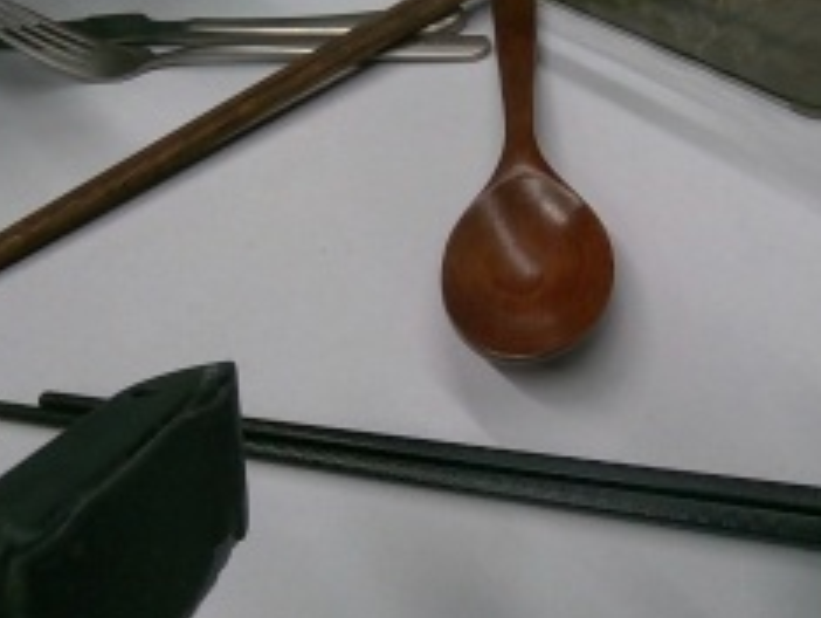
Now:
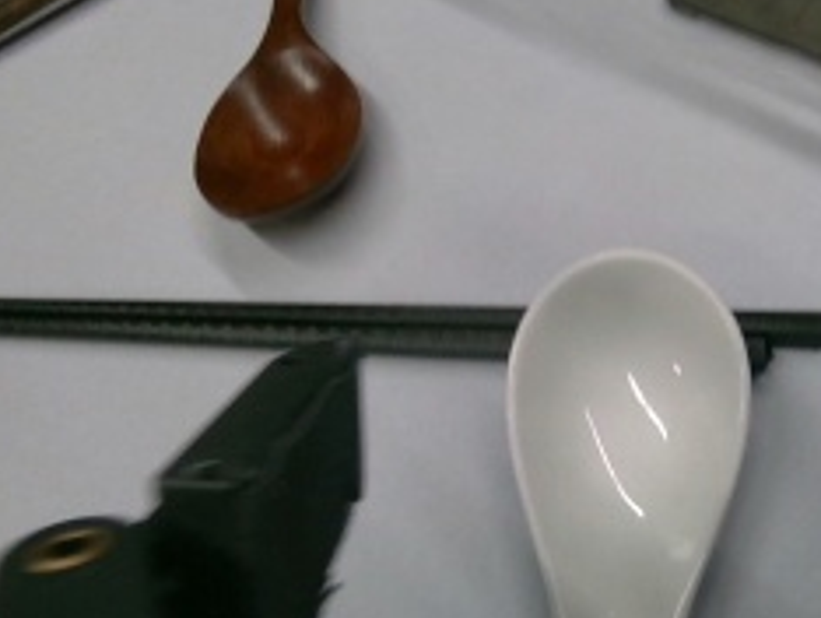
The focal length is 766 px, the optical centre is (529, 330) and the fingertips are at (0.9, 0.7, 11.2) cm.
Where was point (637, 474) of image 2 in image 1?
out of view
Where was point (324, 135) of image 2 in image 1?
[568, 270]
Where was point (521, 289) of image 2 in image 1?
[794, 462]
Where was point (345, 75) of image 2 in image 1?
[591, 210]
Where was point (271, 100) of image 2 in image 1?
[517, 230]
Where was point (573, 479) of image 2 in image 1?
out of view
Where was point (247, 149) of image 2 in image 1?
[485, 276]
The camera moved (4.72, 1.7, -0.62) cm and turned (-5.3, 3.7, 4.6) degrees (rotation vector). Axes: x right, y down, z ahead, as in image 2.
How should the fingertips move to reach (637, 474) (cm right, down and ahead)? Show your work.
Match in image 1: out of view, so can't triangulate
Depth by eye ≈ 13.1 cm
Right of the camera = (x − centre x) × depth / focal length = (637 − 529) × 13.1 / 766 = 1.8 cm
Down from the camera = (y − centre y) × depth / focal length = (474 − 330) × 13.1 / 766 = 2.5 cm
Offset = (right, down, depth) − fingertips = (1.8, 2.5, 13.1) − (0.9, 0.7, 11.2) = (0.9, 1.8, 1.9) cm
Between the fingers? no
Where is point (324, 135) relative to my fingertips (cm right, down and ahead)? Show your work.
Match in image 1: (568, 270)
Lens distortion: small
Corrected for the turn = (568, 270) rotated by (5.3, -3.7, -4.6) degrees = (511, 197)
Parallax in x = 511 − 324 = 187 px
Pixels from centre = 511 − 529 = -18 px
Depth = (focal length × move right − pixels from centre × move ahead) / parallax = (766 × 4.72 − (-18) × (-0.62)) / 187 = (3615.52 − 11.16) / 187 = 3604.36 / 187 = 19.3 cm
Right of the camera = (x − centre x) × depth / focal length = (324 − 529) × 19.3 / 766 = -5.2 cm
Down from the camera = (y − centre y) × depth / focal length = (135 − 330) × 19.3 / 766 = -4.9 cm
Offset = (right, down, depth) − fingertips = (-5.2, -4.9, 19.3) − (0.9, 0.7, 11.2) = (-6.1, -5.6, 8.1) cm
Between the fingers? no
